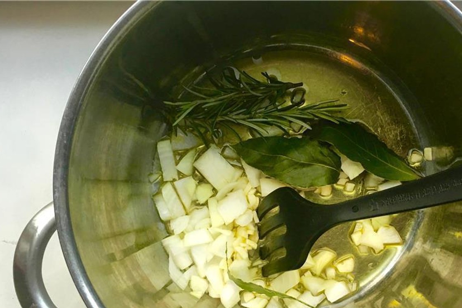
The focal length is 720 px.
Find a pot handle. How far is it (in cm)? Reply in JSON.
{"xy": [39, 294], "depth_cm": 39.2}
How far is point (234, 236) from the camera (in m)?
0.473
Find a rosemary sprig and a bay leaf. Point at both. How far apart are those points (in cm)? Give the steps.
Rosemary sprig: at (248, 105), depth ≈ 47.1 cm
Bay leaf: at (273, 294), depth ≈ 44.2 cm
Gap across the image ≈ 12.2 cm
Depth gap = 47.1 - 44.2 = 2.9 cm
Distance = √(gap across the image² + depth gap²) = √(12.2² + 2.9²) = 12.5 cm
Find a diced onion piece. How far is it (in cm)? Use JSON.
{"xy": [215, 168], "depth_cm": 47.1}
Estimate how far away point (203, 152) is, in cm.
47.9
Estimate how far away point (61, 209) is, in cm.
38.1
